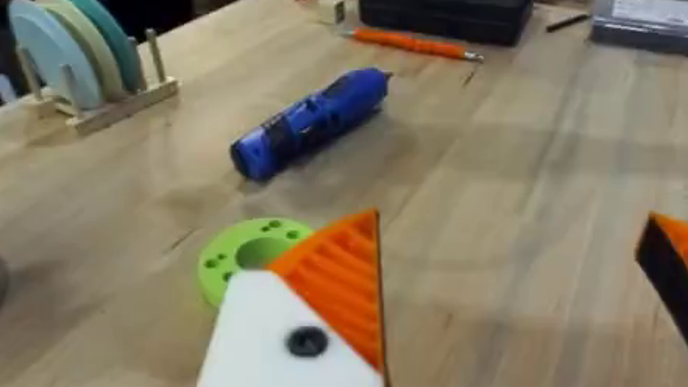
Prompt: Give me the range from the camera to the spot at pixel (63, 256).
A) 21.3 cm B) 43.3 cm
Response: B) 43.3 cm

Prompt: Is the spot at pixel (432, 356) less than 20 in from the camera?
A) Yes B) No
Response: A) Yes

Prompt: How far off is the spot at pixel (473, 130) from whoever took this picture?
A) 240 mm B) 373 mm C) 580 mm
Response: C) 580 mm

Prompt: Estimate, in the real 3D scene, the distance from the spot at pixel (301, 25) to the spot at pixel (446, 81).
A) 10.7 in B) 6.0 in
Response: A) 10.7 in

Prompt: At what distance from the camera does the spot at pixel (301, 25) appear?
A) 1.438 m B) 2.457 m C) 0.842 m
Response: C) 0.842 m

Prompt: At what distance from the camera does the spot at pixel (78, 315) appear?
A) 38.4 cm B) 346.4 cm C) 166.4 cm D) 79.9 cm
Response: A) 38.4 cm

